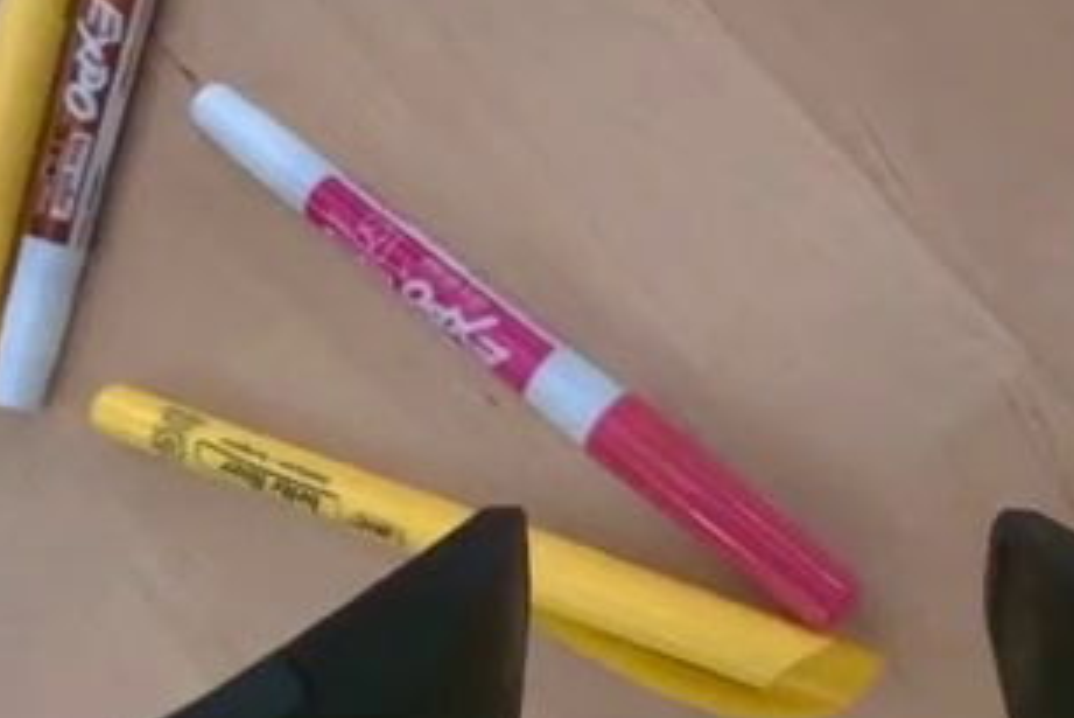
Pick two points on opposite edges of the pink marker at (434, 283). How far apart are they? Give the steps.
True span ≈ 13.7 cm
Edges: (196, 96), (849, 608)
Apparent span = √((849 − 196)² + (608 − 96)²) = 830 px
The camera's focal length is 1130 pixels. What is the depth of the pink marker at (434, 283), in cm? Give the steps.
Depth = focal length × true span / apparent span = 1130 × 13.7 / 830 = 18.7 cm
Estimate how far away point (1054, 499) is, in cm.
16.9
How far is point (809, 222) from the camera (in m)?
0.177
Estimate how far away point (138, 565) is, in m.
0.199
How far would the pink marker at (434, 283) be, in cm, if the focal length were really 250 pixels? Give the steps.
Depth = focal length × true span / apparent span = 250 × 13.7 / 830 = 4.1 cm
